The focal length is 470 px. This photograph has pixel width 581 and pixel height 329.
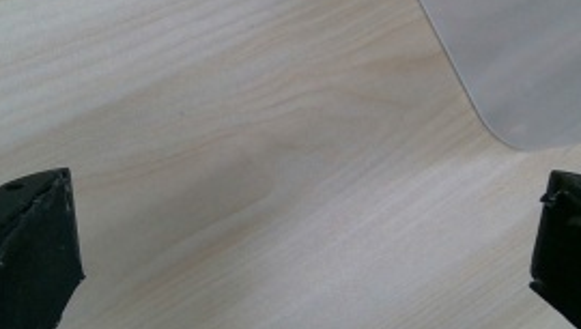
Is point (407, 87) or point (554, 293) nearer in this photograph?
point (554, 293)

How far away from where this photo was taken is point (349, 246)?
0.195m

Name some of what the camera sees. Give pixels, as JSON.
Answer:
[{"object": "box", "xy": [560, 22]}]

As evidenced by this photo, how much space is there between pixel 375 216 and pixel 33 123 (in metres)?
0.140

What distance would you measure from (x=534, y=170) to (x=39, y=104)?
0.703ft

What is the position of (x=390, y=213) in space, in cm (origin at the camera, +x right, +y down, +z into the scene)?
(4.2, 2.1, 20.1)

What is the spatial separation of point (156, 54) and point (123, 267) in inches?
3.28

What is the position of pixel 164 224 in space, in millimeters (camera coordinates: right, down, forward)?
(-48, 23, 177)

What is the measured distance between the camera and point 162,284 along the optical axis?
6.87 inches

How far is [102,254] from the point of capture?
170mm

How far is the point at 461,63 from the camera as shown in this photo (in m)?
0.213

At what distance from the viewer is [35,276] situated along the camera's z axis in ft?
0.244

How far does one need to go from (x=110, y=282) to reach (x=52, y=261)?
0.319 feet

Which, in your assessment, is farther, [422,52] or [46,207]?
[422,52]

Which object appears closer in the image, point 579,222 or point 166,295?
point 579,222

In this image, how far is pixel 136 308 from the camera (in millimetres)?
171

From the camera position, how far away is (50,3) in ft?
0.569

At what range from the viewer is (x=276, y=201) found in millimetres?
189
